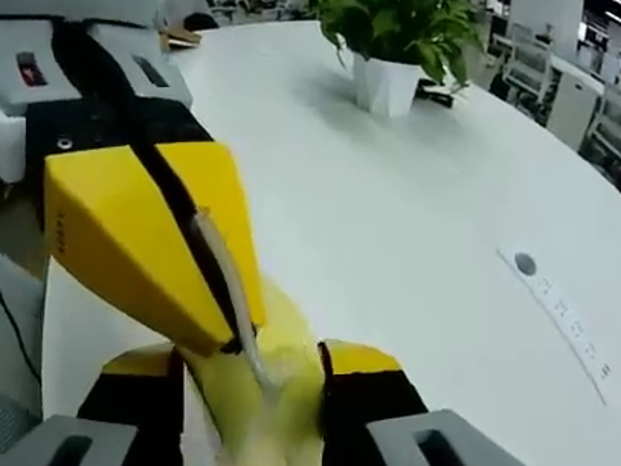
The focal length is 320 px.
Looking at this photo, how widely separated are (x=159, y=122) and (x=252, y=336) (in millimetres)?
58

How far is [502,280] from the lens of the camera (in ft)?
1.205

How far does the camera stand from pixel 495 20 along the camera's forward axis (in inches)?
141.98

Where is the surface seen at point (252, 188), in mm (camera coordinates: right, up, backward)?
(-83, 64, -457)

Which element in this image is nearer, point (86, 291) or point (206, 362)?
point (206, 362)

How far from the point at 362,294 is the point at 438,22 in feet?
1.636

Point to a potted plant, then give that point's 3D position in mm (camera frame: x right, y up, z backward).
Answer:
[403, 19], at (190, 379, -480)

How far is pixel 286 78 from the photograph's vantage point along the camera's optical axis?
0.805 metres

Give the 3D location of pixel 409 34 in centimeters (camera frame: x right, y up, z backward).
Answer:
(20.1, 35.5, -49.6)

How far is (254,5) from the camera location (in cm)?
464.9

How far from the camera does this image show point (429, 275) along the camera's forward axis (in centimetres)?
36.9

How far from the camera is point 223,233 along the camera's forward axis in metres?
0.066

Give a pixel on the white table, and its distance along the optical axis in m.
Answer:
(432,193), 0.482 m

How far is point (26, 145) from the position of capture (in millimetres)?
50

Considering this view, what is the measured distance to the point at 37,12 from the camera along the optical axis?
6.2 centimetres

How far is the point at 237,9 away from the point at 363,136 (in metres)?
5.619

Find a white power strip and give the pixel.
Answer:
[560,309]

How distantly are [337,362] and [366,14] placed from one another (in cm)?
60.8

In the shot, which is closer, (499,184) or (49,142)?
(49,142)

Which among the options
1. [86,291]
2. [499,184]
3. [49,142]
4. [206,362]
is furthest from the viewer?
[499,184]
